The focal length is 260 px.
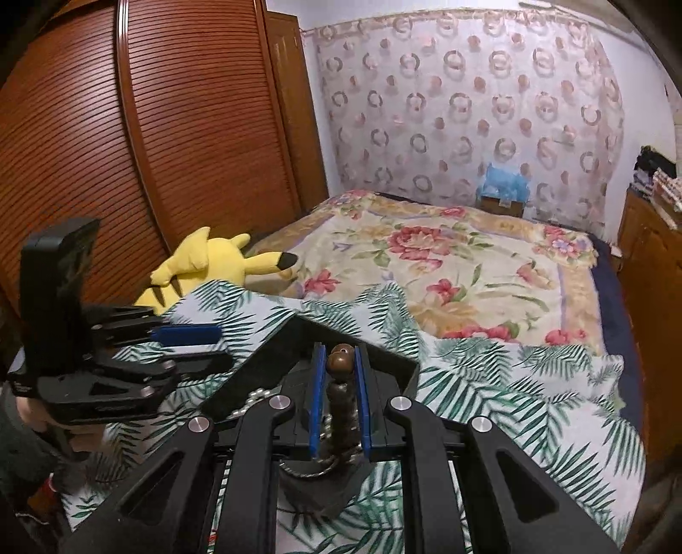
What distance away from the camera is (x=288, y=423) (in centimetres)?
7.3

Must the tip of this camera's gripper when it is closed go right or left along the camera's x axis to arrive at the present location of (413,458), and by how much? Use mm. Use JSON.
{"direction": "right", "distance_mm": 18}

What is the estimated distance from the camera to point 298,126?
1766 millimetres

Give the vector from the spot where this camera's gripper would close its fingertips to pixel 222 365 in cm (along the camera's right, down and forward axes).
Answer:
(-8.4, 1.8, 3.8)

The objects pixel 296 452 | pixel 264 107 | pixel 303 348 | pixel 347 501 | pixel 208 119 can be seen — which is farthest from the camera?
pixel 264 107

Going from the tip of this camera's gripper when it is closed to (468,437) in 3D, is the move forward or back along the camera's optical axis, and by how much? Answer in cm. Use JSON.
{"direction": "back", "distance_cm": 6.6}

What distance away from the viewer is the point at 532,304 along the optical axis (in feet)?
2.022

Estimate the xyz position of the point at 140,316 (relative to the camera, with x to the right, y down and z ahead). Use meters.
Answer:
(-0.169, 0.025, 0.175)

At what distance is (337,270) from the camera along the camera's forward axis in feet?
2.941

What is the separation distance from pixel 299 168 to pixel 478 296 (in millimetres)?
1081

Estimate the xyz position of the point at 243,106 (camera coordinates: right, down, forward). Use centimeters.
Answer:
(-42.3, -79.5, 90.0)

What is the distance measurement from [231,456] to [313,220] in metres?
1.201

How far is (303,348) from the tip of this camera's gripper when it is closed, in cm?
13.3

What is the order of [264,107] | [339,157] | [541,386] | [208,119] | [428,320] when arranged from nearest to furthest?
[541,386] → [428,320] → [208,119] → [264,107] → [339,157]

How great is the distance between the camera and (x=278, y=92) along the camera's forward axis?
1.004 meters

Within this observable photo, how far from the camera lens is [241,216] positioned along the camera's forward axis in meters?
1.077

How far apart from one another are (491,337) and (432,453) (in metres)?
0.604

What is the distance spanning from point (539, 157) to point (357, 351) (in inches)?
75.30

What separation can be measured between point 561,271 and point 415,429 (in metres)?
1.011

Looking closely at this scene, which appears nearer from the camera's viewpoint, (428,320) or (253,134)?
(428,320)

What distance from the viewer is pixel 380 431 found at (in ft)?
0.233

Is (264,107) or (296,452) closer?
(296,452)

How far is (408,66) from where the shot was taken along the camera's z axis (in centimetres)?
130.2

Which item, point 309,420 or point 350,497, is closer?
point 309,420

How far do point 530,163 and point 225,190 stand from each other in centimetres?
182.3

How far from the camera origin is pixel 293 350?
0.823 feet

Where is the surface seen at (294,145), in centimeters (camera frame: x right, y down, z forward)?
(-23.2, -73.1, 120.6)
